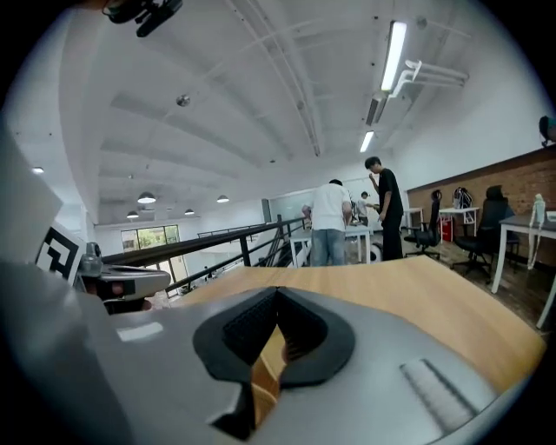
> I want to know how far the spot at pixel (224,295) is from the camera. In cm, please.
52.6 centimeters
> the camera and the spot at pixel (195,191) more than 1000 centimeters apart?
no
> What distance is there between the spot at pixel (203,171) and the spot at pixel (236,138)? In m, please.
1.954 meters
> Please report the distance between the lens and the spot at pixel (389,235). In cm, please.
144.9 centimeters
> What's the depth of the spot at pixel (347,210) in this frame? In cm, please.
127.2 centimeters
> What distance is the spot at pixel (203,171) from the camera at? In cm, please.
420.3 centimeters
